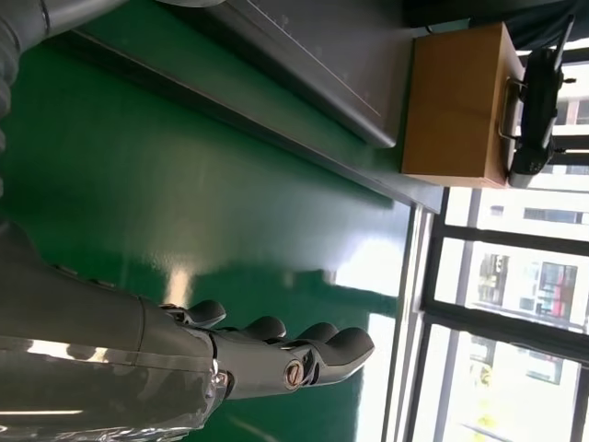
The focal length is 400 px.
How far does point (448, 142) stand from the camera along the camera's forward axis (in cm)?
60.7

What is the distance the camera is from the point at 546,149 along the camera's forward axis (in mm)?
591

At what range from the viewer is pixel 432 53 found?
609mm

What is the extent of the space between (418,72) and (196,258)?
0.460 m

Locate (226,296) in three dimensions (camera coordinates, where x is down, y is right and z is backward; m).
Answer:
(0.078, -0.071, -0.410)

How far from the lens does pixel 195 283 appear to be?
1.217 ft

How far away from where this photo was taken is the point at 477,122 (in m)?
0.585

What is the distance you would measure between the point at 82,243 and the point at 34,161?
0.065 m

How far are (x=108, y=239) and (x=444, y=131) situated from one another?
507mm

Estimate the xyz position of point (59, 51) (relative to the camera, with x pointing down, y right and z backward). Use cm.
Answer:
(-10.6, -14.7, -23.8)

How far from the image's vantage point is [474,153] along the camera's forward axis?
1.938 feet

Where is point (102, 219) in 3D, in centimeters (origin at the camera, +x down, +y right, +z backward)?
(-0.1, -14.2, -28.3)

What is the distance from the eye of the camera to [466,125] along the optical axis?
1.945 feet

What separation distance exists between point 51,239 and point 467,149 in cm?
54.9

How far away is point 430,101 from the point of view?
2.018 ft

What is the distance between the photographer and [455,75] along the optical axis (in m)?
0.594
